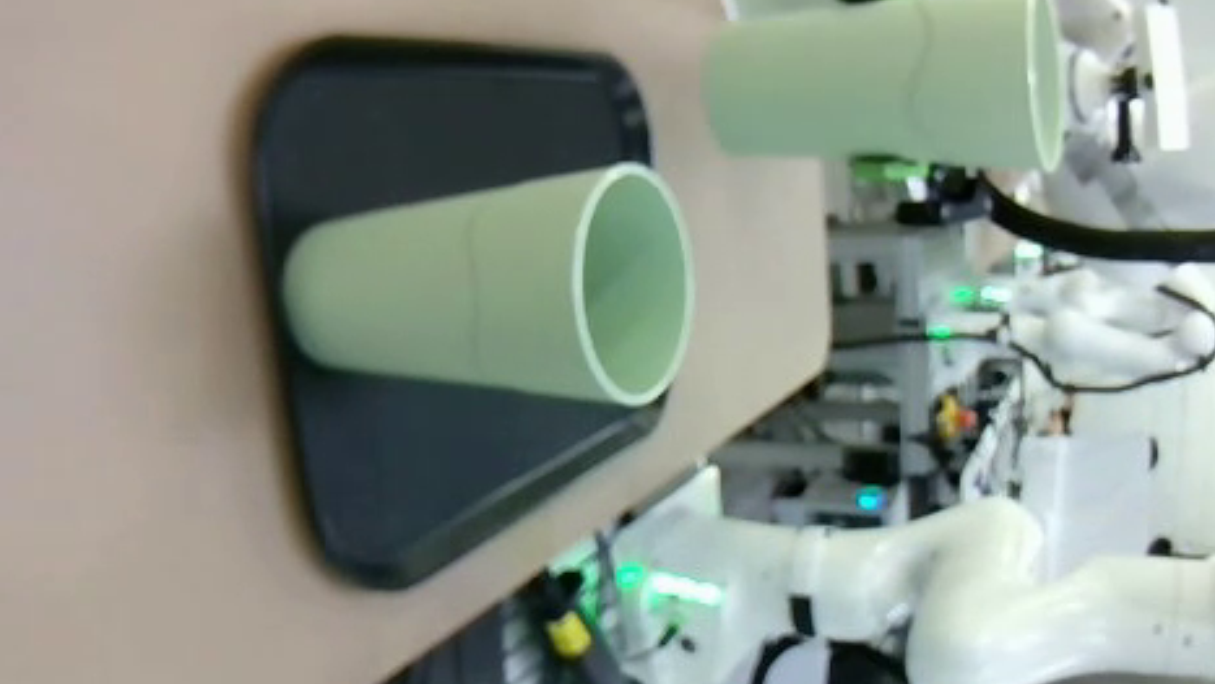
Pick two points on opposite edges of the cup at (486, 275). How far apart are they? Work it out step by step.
True span: about 7.3 cm
Edges: (471, 194), (507, 388)
Span in pixels = sqrt((507 - 471)^2 + (388 - 194)^2) = 197 px
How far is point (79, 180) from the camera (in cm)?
29.4
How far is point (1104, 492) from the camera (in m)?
2.34
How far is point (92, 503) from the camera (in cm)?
30.8
